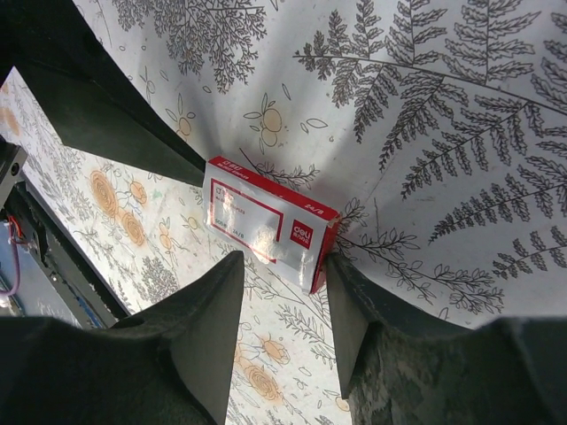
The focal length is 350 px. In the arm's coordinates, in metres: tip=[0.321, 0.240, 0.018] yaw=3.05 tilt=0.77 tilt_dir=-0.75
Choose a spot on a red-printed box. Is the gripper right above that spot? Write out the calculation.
Red-printed box: at (284, 226)
Where the gripper would land: (285, 259)
Gap right in the picture ≈ 0.000 m
Gap up in the picture ≈ 0.016 m
Picture right, in the arm's axes = (cos(yaw), sin(yaw)) = (cos(3.05), sin(3.05)) = (-0.996, 0.091)
Picture up, in the arm's axes = (-sin(yaw), cos(yaw)) = (-0.091, -0.996)
Move = gap right * picture right + gap up * picture up = 0.000 * (-0.996, 0.091) + 0.016 * (-0.091, -0.996) = (-0.001, -0.016) m
Goal = tip + move = (0.321, 0.240) + (-0.001, -0.016) = (0.320, 0.224) m
Distance to move = sqrt((-0.001)^2 + (-0.016)^2) = 0.016 m
Lined up (within 0.02 m)? 0.016 < 0.02, so yes
